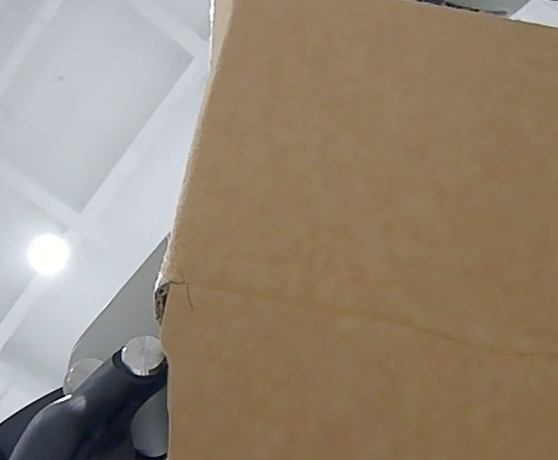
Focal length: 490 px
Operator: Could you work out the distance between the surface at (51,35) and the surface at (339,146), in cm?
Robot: 309.1 cm
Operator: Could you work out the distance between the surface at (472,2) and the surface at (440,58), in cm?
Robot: 9.4 cm
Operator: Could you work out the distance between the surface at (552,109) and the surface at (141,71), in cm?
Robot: 302.5 cm
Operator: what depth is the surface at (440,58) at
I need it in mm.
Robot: 100 mm
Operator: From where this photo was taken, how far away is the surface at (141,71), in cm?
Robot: 282.8 cm
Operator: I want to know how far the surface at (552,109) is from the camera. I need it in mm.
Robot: 97 mm
